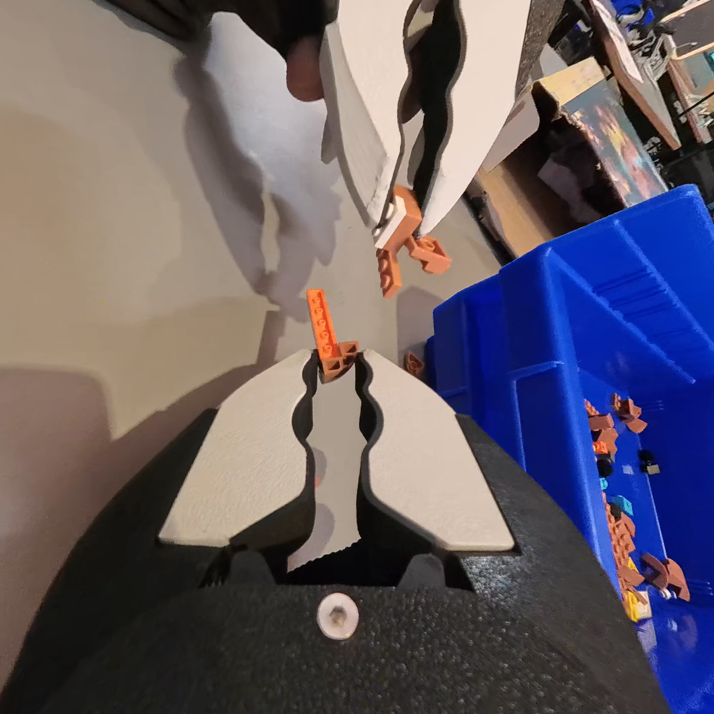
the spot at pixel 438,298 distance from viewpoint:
291 mm
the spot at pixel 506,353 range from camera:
188 mm
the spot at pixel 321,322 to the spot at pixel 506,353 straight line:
106 mm
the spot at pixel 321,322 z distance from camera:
142 mm
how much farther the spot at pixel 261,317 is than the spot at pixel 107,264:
37 mm
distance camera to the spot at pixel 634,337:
254 mm
